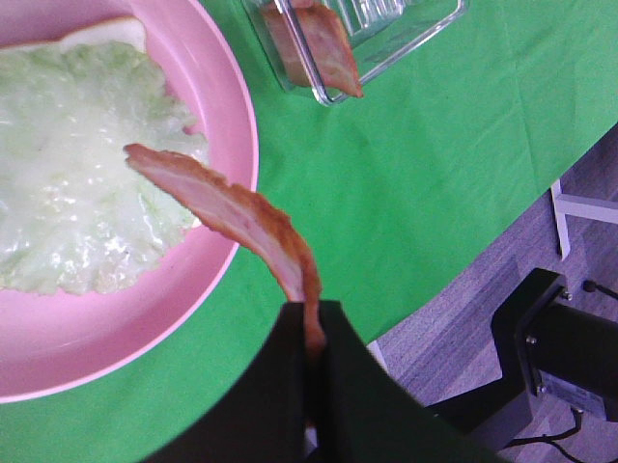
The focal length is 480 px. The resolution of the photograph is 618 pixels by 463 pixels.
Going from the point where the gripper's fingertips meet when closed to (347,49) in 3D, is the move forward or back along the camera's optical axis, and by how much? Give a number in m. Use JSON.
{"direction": "forward", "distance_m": 0.089}

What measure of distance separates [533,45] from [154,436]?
0.440 metres

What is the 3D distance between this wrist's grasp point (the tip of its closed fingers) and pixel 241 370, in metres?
0.215

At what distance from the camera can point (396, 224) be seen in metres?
0.378

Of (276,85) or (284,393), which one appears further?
(276,85)

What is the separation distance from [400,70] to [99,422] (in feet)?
0.981

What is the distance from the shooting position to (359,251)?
0.360 metres

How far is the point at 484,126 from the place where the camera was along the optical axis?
420mm

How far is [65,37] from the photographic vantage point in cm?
20.9

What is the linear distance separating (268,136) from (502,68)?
0.793 feet

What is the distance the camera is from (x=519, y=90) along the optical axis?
1.442 feet

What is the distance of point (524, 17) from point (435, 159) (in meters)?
0.159

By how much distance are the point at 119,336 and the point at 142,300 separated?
0.021 meters

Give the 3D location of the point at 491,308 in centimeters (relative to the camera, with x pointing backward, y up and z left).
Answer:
(-170.9, -34.9, -65.5)

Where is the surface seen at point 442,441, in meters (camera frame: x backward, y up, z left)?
(-0.063, -0.030, -0.018)

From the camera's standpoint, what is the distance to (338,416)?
70 millimetres

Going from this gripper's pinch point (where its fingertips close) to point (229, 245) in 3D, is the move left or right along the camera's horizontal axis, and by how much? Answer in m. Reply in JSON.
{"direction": "left", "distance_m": 0.043}

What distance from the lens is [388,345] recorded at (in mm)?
1431

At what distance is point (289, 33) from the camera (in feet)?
0.816

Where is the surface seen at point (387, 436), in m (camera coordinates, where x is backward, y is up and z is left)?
(-0.064, -0.030, -0.011)

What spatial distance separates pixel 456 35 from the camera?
1.239 ft

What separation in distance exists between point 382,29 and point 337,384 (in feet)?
0.977

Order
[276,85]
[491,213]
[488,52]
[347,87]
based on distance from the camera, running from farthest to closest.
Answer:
[491,213] > [488,52] > [276,85] > [347,87]

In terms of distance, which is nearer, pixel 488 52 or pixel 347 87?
pixel 347 87

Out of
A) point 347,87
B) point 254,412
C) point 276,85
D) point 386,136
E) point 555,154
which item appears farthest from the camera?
point 555,154

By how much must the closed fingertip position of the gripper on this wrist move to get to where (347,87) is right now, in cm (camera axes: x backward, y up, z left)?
(-11.2, 9.2, -2.0)

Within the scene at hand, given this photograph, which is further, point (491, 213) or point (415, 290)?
point (491, 213)
